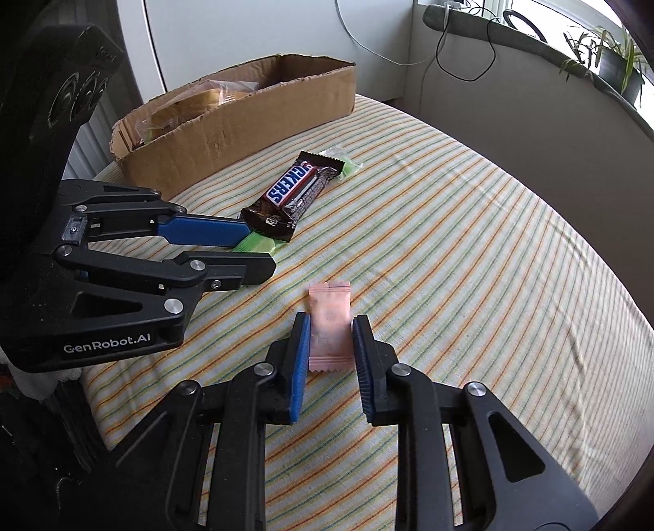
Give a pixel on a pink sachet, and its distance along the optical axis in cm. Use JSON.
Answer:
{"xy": [330, 327], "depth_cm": 12.2}

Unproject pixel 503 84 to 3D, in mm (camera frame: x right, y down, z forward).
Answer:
(394, -392, 359)

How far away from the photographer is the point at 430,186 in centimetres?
18.6

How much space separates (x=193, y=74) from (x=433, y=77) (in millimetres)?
565

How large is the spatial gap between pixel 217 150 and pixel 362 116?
16.9cm

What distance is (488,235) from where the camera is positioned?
0.157 metres

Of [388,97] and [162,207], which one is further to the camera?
[388,97]

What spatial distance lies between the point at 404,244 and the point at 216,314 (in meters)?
0.120

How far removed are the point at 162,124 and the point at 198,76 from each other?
0.215m

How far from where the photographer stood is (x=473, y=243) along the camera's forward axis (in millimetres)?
154

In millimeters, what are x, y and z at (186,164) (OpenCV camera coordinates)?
(-115, -75, 170)

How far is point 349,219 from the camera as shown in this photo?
0.167 m

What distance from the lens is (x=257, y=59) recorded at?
0.269m

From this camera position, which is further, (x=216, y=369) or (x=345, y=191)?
(x=345, y=191)

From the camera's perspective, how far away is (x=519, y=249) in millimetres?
150

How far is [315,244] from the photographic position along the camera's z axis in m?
0.156

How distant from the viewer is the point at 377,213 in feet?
0.558

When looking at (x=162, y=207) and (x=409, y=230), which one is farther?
(x=409, y=230)
